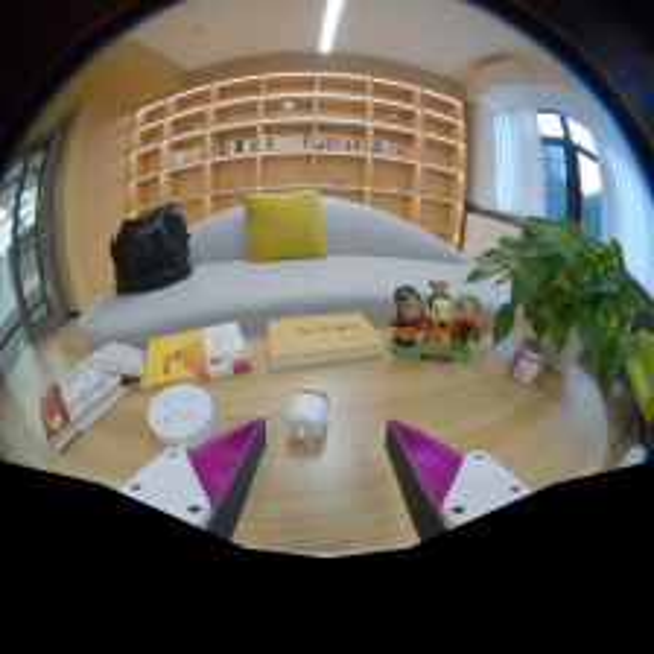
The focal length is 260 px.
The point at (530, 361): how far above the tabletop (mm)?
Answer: 51 mm
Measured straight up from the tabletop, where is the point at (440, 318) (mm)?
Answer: 75 mm
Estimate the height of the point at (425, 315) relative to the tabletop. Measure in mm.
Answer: 72 mm
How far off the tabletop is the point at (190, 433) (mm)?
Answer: 30 mm
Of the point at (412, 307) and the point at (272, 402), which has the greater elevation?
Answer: the point at (412, 307)
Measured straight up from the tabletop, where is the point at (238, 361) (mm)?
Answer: 18 mm
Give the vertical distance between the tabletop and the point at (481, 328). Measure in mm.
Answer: 69 mm
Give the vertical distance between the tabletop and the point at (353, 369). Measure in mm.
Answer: 0 mm
